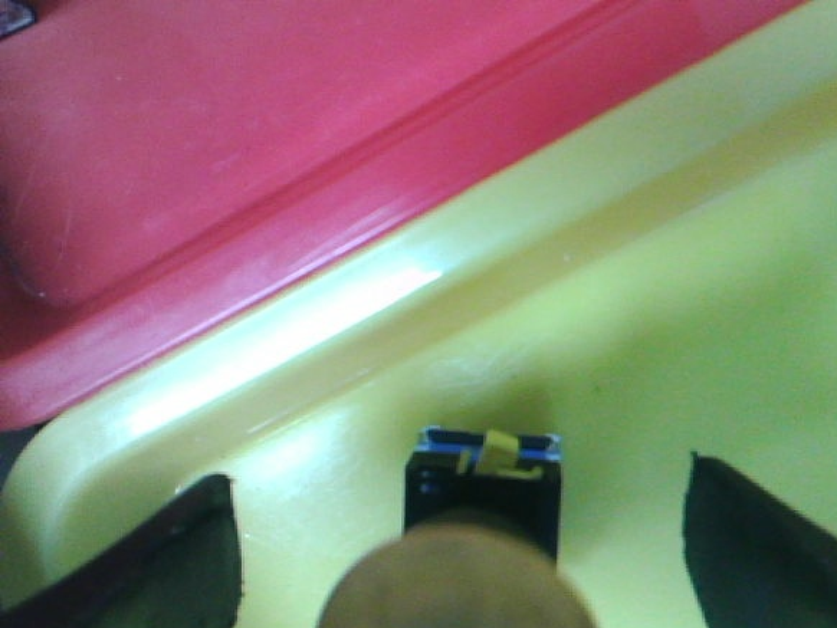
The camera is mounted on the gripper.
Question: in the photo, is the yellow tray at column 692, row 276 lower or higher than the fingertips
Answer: Higher

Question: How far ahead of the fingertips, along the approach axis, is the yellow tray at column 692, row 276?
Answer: 5.3 cm

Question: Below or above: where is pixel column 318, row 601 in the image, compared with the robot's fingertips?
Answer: Below

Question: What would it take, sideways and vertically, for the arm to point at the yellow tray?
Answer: Right by 4.9 cm / up by 2.6 cm

